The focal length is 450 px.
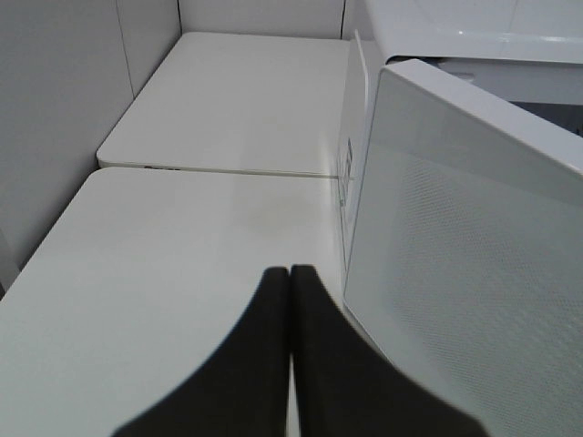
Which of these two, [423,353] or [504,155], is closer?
[504,155]

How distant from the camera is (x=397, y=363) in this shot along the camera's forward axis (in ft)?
1.242

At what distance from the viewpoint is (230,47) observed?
986 mm

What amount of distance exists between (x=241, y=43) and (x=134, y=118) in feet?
1.277

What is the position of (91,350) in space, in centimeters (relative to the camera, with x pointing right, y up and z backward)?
(-17.1, -13.0, -39.0)

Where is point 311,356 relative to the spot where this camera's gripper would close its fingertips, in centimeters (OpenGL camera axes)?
(0.4, 0.5, 4.3)

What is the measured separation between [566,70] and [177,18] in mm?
910

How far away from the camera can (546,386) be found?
24.8cm

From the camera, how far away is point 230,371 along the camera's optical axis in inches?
2.87

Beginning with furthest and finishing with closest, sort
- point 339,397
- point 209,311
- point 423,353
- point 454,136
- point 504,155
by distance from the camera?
point 209,311 > point 423,353 > point 454,136 > point 504,155 > point 339,397

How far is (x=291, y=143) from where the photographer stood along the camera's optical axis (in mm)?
673

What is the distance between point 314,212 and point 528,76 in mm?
308

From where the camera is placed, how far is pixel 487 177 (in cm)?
24.8

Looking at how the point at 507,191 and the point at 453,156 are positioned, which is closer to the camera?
the point at 507,191

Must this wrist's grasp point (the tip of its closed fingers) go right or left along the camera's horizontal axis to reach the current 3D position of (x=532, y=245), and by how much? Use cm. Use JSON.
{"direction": "right", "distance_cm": 12.6}

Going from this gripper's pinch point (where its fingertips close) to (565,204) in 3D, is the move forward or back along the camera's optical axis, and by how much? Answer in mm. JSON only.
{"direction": "forward", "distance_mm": 91}

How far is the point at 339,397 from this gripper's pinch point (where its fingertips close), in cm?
5.7

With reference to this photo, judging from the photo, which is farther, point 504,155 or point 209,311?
point 209,311

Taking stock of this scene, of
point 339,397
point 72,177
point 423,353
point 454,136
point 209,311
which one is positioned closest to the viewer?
point 339,397

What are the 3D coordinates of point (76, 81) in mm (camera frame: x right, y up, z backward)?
(-272, 150, -579)

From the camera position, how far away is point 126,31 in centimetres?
73.1

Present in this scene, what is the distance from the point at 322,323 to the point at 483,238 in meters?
0.206

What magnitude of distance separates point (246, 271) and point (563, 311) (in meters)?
0.301

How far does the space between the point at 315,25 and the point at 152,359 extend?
2.820ft

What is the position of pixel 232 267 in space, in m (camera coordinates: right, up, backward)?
(-0.060, -0.072, -0.472)

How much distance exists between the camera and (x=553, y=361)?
24.0 cm

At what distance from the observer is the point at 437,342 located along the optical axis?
12.76 inches
